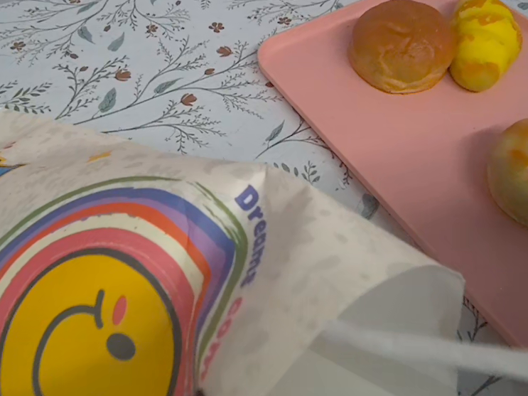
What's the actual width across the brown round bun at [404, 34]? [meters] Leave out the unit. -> 0.088
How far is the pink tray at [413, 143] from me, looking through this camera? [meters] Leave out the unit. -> 0.403
